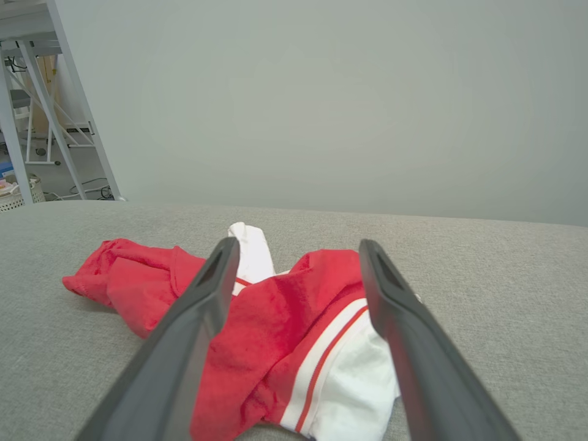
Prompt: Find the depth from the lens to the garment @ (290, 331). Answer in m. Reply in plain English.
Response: Its depth is about 0.210 m.

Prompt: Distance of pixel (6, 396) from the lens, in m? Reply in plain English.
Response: It's 0.217 m away.

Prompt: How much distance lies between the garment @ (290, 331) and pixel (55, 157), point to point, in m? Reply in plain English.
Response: 2.767 m or so.

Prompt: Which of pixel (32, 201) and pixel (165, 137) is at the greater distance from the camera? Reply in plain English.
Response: Pixel (32, 201) is deeper.

